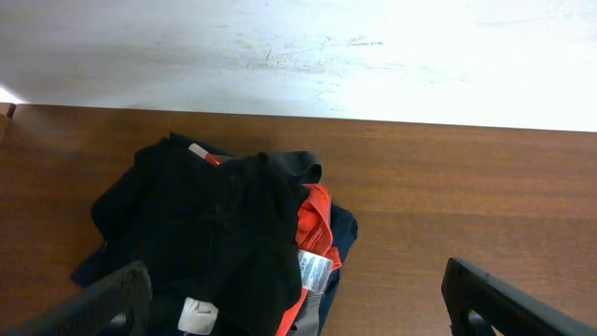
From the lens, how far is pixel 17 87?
0.44 m

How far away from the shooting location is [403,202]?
45.2 cm

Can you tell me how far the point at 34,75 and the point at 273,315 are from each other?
1.460 ft

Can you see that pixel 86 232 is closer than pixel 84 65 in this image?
No

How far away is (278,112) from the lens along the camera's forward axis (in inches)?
19.06

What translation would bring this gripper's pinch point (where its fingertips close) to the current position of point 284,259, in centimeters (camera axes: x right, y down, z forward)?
(-1.3, 5.2, 18.8)

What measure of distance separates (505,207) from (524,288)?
0.376 feet

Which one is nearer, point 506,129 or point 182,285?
point 182,285

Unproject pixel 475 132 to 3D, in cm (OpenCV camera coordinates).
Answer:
(29.0, -6.0, 49.7)

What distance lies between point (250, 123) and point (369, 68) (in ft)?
0.68

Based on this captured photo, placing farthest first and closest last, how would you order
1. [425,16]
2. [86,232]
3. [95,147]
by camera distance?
[95,147], [86,232], [425,16]

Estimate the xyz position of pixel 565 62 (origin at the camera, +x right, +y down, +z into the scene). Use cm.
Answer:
(31.4, -12.6, 35.4)

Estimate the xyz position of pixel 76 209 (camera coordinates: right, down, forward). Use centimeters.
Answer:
(-31.7, 5.8, 42.8)

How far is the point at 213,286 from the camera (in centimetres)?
26.8

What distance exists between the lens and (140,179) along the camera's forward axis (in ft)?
1.04

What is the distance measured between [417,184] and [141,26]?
0.42 meters

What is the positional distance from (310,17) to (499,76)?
25.8 cm

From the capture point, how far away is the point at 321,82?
1.331ft

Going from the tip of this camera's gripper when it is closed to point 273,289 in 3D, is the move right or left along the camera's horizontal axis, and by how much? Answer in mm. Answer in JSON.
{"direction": "left", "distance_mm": 22}

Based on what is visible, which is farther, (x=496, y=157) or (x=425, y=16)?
(x=496, y=157)

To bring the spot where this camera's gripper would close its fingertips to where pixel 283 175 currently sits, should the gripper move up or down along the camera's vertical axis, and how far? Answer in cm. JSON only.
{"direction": "up", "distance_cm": 2.6}

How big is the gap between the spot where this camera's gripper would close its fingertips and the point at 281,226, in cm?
20.3

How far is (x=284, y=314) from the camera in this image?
285 millimetres

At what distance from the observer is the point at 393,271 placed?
1.369 ft

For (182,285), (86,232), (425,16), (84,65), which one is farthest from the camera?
(86,232)

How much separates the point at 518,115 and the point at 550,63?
12.6 centimetres

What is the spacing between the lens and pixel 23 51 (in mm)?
364
